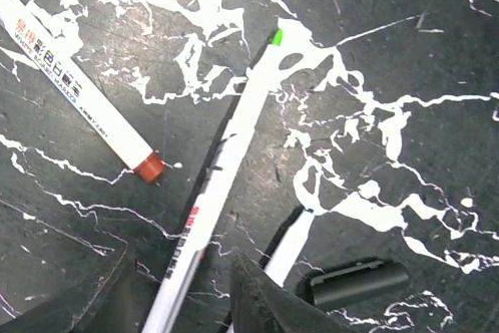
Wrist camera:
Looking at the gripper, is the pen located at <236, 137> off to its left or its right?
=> Right
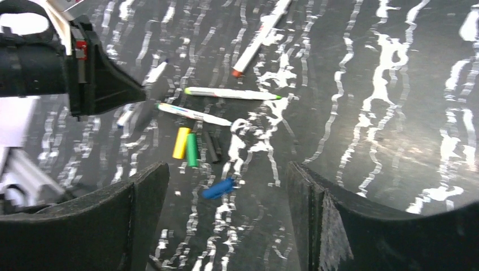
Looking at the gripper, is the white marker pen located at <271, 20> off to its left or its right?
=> Right
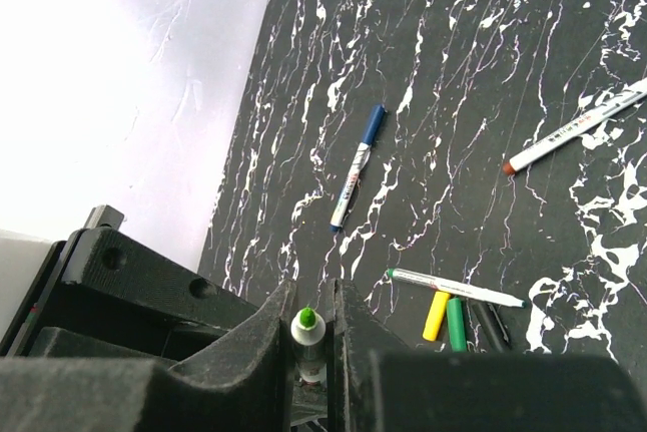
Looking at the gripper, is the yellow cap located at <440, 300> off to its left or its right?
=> Right
